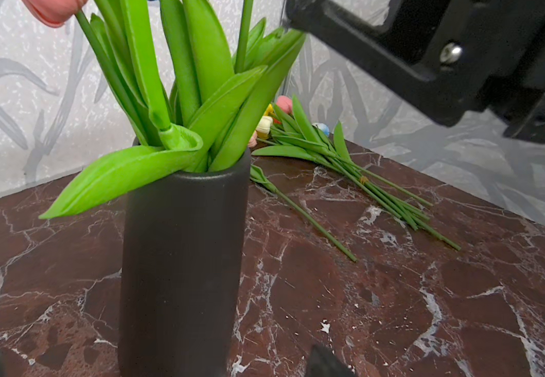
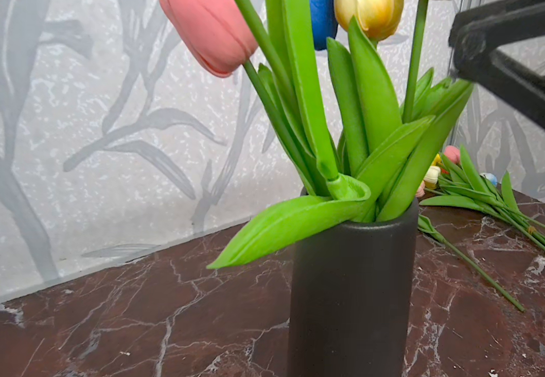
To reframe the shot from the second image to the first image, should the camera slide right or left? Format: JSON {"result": "right"}
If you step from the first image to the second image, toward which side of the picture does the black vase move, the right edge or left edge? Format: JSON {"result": "right edge"}
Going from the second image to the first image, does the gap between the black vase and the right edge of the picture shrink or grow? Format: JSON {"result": "grow"}
